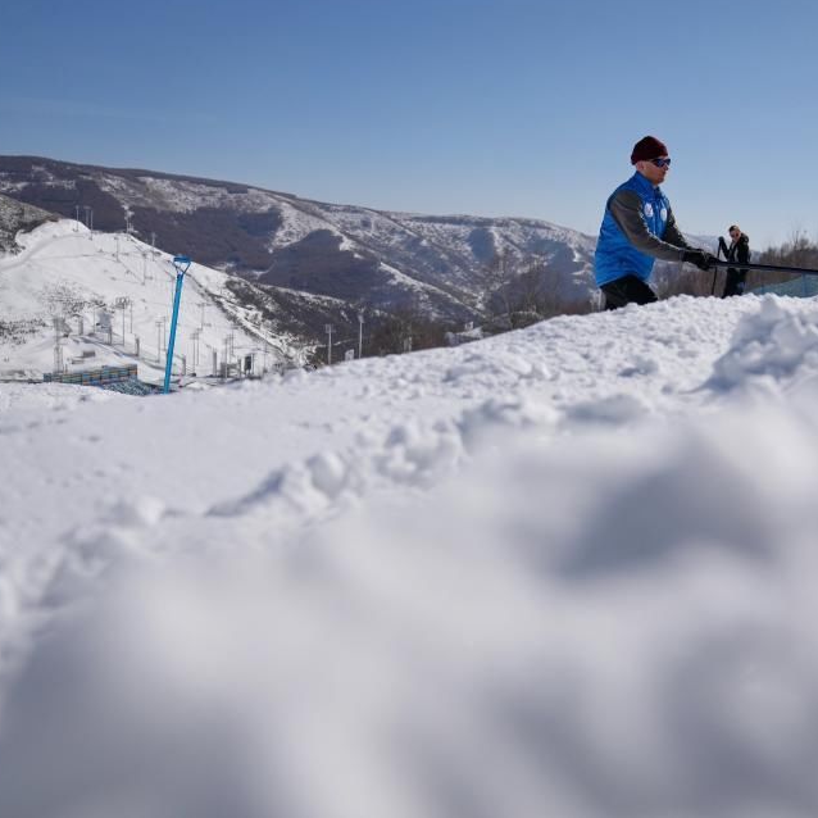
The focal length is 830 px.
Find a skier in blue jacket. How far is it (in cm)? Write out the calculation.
Pixel: (641, 231)
Edges: (630, 303), (657, 137)
Size in the image = sqrt((657 - 630)^2 + (303 - 137)^2) = 168 px
True size: about 89.0 cm
Distance from the camera = focal length * true size / size in the image = 830 * 89.0 / 168 = 439.7 cm
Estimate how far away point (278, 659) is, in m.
2.276
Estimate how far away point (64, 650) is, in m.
2.276
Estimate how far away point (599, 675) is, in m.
2.264
